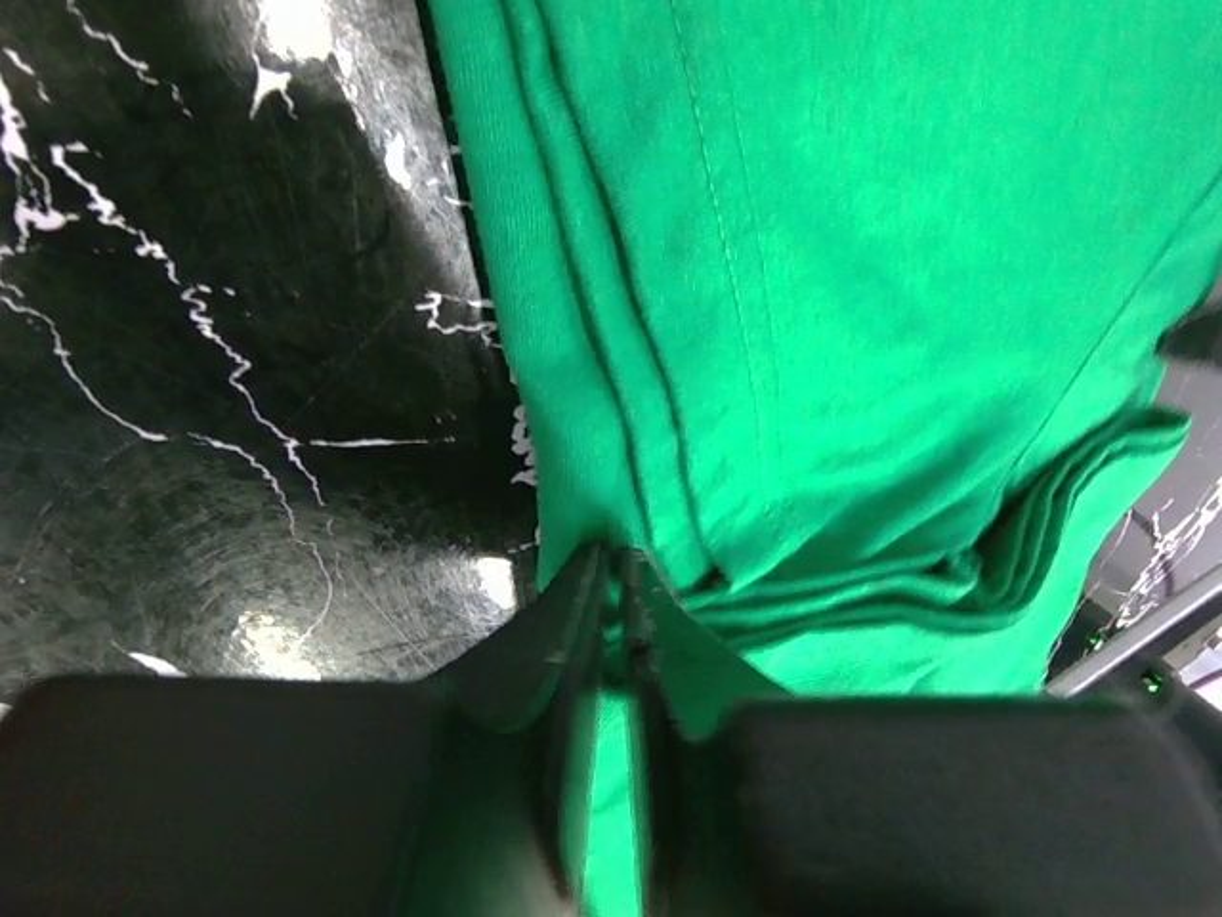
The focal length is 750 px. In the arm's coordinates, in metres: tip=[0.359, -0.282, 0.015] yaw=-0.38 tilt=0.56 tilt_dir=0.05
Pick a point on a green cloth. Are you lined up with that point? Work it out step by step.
Green cloth: at (842, 268)
Spot straight below the gripper: (604, 562)
Error right in the picture ≈ 0.050 m
Error up in the picture ≈ 0.052 m
Picture right, in the arm's axes = (cos(yaw), sin(yaw)) = (cos(-0.38), sin(-0.38)) = (0.929, -0.371)
Picture up, in the arm's axes = (-sin(yaw), cos(yaw)) = (0.371, 0.929)
Move = error right × picture right + error up × picture up = 0.050 × (0.929, -0.371) + 0.052 × (0.371, 0.929) = (0.066, 0.030) m
Goal = tip + move = (0.359, -0.282) + (0.066, 0.030) = (0.425, -0.252) m
Distance to move = √(0.066² + 0.030²) = 0.072 m
Lined up (within 0.02 m)? 0.072 ≥ 0.02, so no
